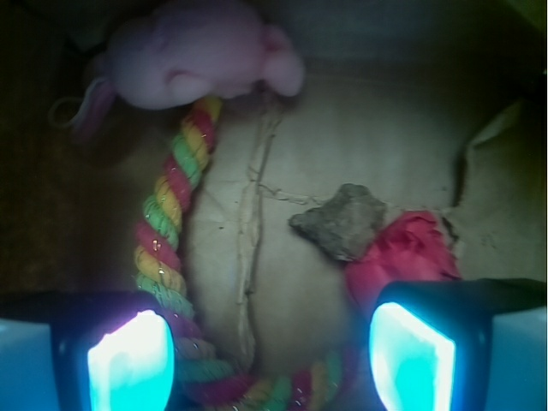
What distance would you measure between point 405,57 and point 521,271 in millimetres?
136

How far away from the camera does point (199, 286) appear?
14.6 centimetres

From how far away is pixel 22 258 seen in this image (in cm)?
12.5

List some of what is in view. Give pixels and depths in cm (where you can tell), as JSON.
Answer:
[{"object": "red crumpled paper flower", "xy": [407, 256], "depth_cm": 11.6}, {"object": "pink plush toy", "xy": [193, 50], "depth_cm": 10.8}, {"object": "multicolored rope", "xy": [171, 214]}]

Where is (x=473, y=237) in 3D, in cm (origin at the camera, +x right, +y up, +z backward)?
(11.7, -1.6, -14.8)

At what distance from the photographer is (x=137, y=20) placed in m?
0.109

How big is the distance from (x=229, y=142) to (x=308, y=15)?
7.2 centimetres

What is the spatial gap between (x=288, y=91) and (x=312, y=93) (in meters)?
0.033

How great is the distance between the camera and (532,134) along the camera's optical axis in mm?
148

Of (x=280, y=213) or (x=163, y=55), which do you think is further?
(x=280, y=213)

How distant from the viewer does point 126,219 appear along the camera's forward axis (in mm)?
149

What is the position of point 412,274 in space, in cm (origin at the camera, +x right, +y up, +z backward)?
(6.2, -2.7, -11.3)

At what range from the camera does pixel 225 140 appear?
154 mm

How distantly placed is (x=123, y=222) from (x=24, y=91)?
75 millimetres

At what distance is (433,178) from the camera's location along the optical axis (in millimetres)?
153

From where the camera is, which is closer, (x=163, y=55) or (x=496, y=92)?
(x=163, y=55)

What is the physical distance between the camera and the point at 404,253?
11.7cm
